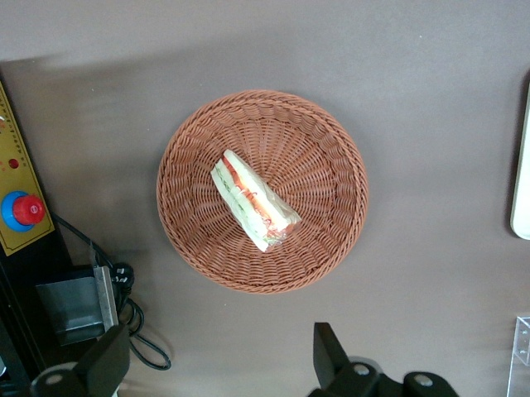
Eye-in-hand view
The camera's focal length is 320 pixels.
The distance from the camera to the red stop button is 44.5 centimeters.
Measured across, the basket comes to 28.9 centimeters.
From where the picture was taken, the basket is about 47.5 centimeters away.
